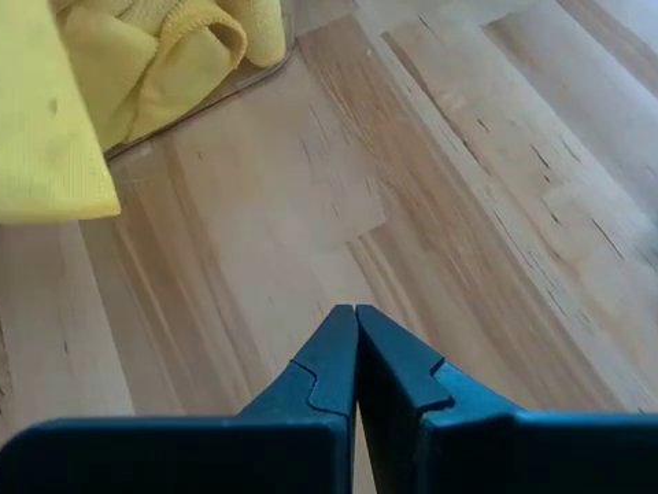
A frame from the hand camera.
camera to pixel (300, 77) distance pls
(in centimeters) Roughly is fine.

23 cm

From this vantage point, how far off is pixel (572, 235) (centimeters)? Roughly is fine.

19 cm

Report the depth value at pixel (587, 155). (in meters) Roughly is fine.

0.20 m

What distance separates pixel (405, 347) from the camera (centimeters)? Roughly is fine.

8 cm

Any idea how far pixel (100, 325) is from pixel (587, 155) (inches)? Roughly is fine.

9 in

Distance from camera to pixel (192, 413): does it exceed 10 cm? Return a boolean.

true

